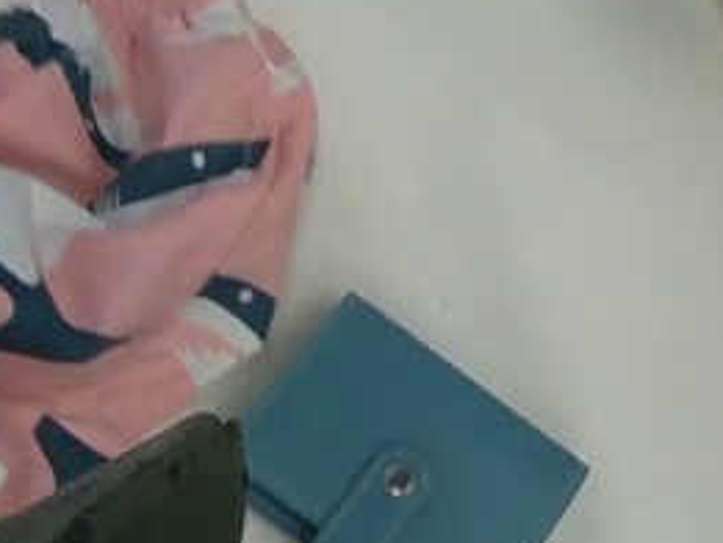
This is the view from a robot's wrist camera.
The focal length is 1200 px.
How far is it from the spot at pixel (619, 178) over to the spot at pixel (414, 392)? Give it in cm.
About 13.3 cm.

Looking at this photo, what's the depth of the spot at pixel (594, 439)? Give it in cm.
About 43.2 cm.

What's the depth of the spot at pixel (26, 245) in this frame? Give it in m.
About 0.359 m.

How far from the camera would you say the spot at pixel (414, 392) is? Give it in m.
About 0.409 m.

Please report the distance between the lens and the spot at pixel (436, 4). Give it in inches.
About 19.2 in.

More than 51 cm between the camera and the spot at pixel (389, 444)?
No.

